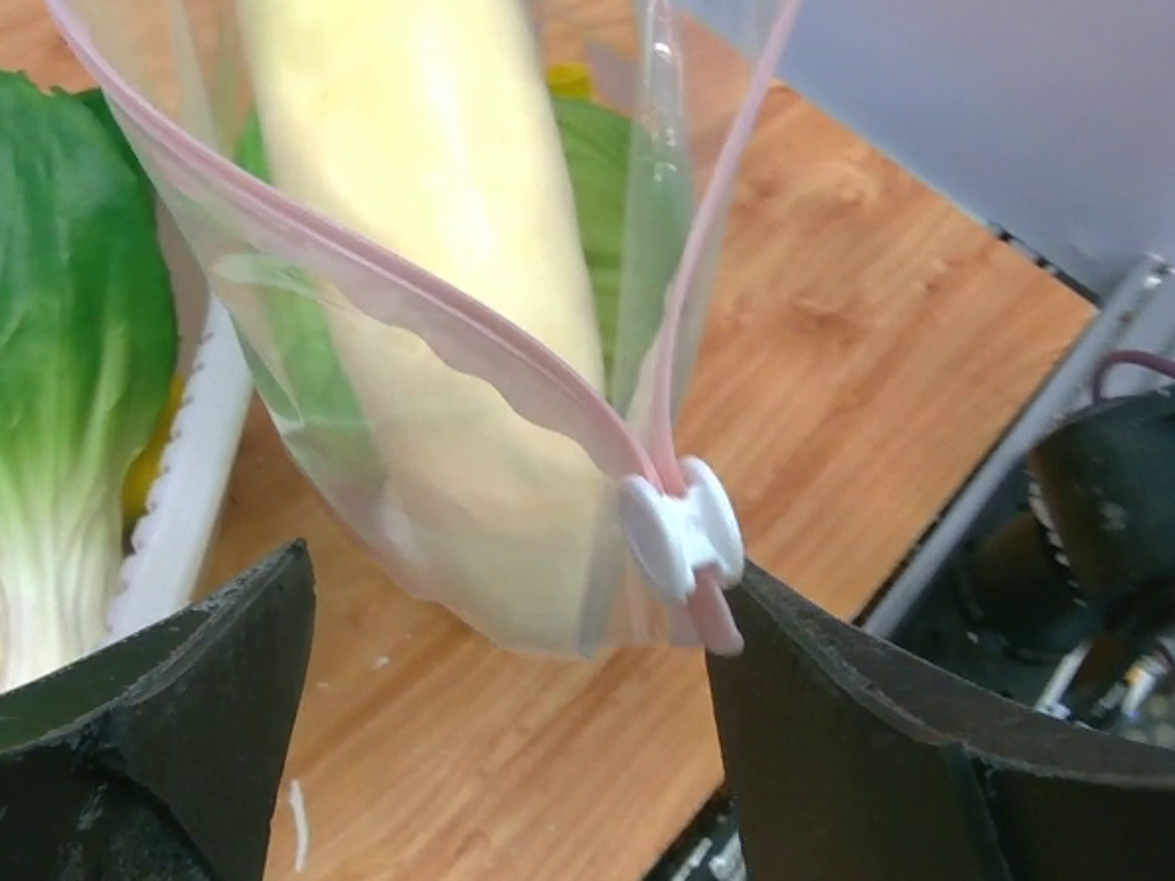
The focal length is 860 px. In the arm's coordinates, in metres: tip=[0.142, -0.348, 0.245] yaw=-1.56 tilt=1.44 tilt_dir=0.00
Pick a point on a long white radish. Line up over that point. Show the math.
Long white radish: pixel (411, 137)
Spot straight below the gripper: (430, 801)
Error right in the picture ~ -0.023 m
Error up in the picture ~ 0.069 m
Picture right, in the arm's axes = (cos(yaw), sin(yaw)) = (cos(-1.56), sin(-1.56)) = (0.011, -1.000)
Picture up, in the arm's axes = (-sin(yaw), cos(yaw)) = (1.000, 0.011)
Move = error right * picture right + error up * picture up = -0.023 * (0.011, -1.000) + 0.069 * (1.000, 0.011) = (0.069, 0.024) m
New position = tip + move = (0.142, -0.348) + (0.069, 0.024) = (0.211, -0.324) m
Distance to move = sqrt(0.069**2 + 0.024**2) = 0.073 m
Lined up already (within 0.02 m)? 0.073 >= 0.02, so no
